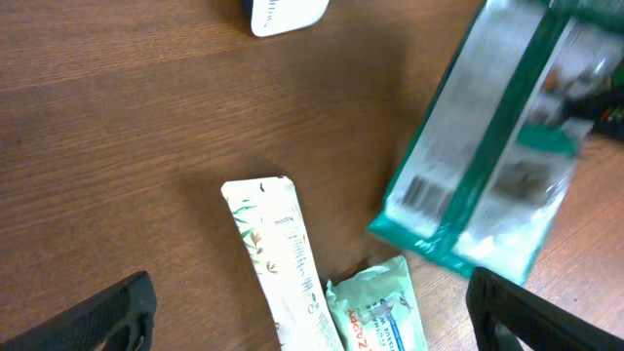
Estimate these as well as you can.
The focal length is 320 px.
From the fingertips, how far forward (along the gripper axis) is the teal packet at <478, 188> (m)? 0.169 m.
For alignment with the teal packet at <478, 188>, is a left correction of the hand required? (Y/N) N.
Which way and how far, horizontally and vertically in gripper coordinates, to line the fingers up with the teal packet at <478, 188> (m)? Right: 0.143 m, down: 0.057 m.
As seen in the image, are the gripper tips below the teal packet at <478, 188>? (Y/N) Y.
